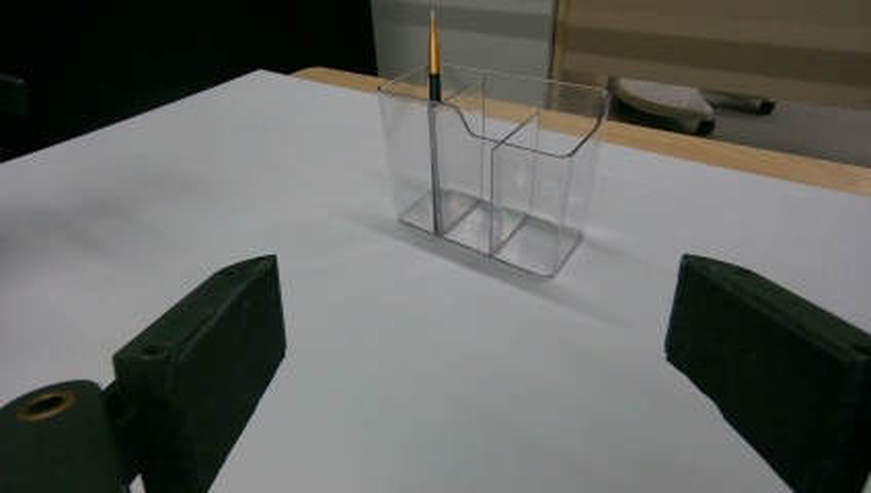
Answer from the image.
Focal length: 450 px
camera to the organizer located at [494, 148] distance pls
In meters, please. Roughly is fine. 0.23 meters
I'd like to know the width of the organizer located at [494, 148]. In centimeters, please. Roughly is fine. 13 centimeters
